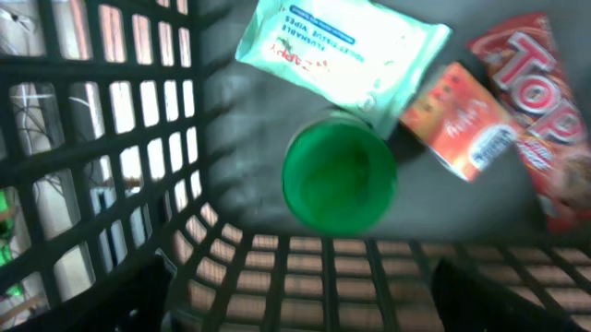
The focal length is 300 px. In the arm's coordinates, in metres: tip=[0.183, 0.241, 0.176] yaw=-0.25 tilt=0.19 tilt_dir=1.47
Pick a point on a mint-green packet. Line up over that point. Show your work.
Mint-green packet: at (345, 47)
Where the gripper would land: (300, 190)
Error right in the image ≈ 0.029 m
Error up in the image ≈ 0.082 m
Image right, in the arm's axes = (cos(yaw), sin(yaw)) = (cos(-0.25), sin(-0.25)) = (0.969, -0.247)
Image up, in the arm's axes = (-sin(yaw), cos(yaw)) = (0.247, 0.969)
Move = error right · image right + error up · image up = 0.029 · (0.969, -0.247) + 0.082 · (0.247, 0.969) = (0.048, 0.072) m
Goal = tip + move = (0.183, 0.241) + (0.048, 0.072) = (0.231, 0.313) m
Length of the move = √(0.048² + 0.072²) = 0.087 m
Lined up before moving (within 0.02 m)? 0.087 ≥ 0.02, so no
